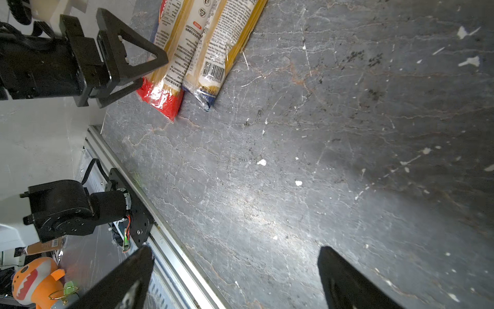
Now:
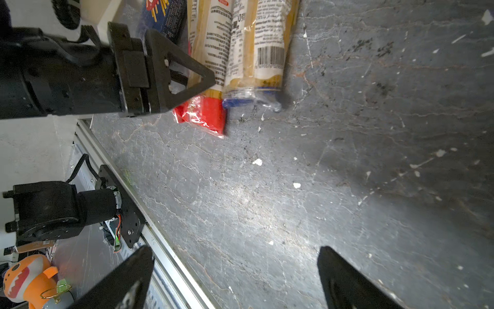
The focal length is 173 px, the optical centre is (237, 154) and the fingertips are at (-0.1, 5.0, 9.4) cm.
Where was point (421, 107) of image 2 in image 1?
[408, 110]
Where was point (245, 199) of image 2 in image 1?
[251, 197]
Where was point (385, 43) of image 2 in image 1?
[375, 55]
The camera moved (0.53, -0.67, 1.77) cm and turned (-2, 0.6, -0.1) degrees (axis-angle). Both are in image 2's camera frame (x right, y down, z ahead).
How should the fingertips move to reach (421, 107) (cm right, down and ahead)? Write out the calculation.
In image 1: (408, 110)
Lens distortion: small
Without the rotation = (408, 110) rotated by (2, -0.6, 0.1) degrees = (406, 104)
Disparity in x = 406 - 421 = -15 px
Pixels from centre = 406 - 237 = 169 px
Depth = (focal length * move right - pixels from centre * move ahead) / disparity = (173 * 0.53 - 169 * 1.77) / (-15) = (91.69 - 299.13) / (-15) = -207.44 / (-15) = 13.8 cm
Right of the camera: about 14.6 cm
Down from the camera: about -3.5 cm
From the fingertips = (right, down, depth) - fingertips = (14.6, -3.5, 13.8) - (-0.1, 5.0, 9.4) = (14.7, -8.5, 4.4) cm
Between the fingers? no
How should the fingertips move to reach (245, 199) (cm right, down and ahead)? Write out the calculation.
In image 1: (251, 197)
Lens distortion: small
Without the rotation = (251, 197) rotated by (2, -0.6, 0.1) degrees = (249, 191)
Disparity in y = 191 - 199 = -8 px, too small to triangulate
Estimated depth: about 22.3 cm
Right of the camera: about 1.0 cm
Down from the camera: about 5.5 cm
From the fingertips = (right, down, depth) - fingertips = (1.0, 5.5, 22.3) - (-0.1, 5.0, 9.4) = (1.1, 0.5, 12.9) cm
Between the fingers? no
